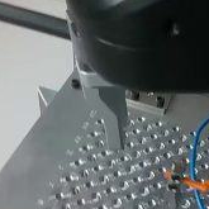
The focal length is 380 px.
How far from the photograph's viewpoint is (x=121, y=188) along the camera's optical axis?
361mm

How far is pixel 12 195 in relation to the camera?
1.164 feet

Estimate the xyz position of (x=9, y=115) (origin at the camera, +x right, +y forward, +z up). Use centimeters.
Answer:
(-33.6, 145.8, -4.2)

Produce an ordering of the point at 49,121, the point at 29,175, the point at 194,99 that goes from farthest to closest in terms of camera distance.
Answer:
the point at 194,99, the point at 49,121, the point at 29,175

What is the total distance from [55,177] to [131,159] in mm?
75

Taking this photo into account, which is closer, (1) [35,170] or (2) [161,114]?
(1) [35,170]

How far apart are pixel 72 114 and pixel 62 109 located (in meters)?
0.013

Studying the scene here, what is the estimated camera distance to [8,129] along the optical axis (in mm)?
1407

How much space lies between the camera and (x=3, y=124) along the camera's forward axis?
142.7 centimetres

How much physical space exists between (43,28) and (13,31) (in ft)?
4.157

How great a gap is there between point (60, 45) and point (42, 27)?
1167 mm

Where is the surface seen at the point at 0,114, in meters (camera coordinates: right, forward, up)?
(-0.367, 1.461, -0.038)

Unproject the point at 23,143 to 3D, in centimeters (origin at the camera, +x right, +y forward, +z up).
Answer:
(-7.9, 39.9, -3.9)

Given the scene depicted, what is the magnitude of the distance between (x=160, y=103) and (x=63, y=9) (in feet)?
5.091

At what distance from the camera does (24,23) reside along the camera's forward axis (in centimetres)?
62.9

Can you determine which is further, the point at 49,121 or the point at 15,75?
the point at 15,75

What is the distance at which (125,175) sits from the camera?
1.213 feet

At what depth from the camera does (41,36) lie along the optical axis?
1816 millimetres

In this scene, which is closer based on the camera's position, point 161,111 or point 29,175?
point 29,175

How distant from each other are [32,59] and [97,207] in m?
1.407

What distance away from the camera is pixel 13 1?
1926 mm

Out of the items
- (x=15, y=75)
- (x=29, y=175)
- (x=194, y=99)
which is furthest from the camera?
(x=15, y=75)

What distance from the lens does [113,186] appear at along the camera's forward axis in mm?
361
